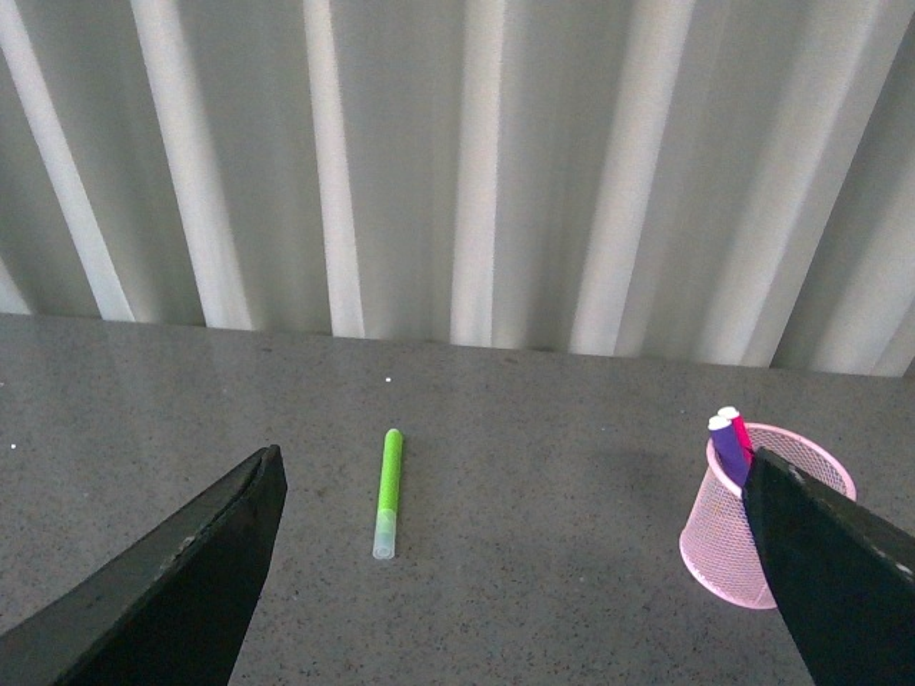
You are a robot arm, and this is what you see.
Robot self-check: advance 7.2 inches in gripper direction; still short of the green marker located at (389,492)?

Yep.

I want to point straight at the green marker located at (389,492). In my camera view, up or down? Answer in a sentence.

To point right at the green marker located at (389,492), the image-frame shift for the gripper is down.

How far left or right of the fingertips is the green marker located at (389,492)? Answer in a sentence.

With respect to the gripper tips, the lateral displacement of the green marker located at (389,492) is 2.5 inches to the left.

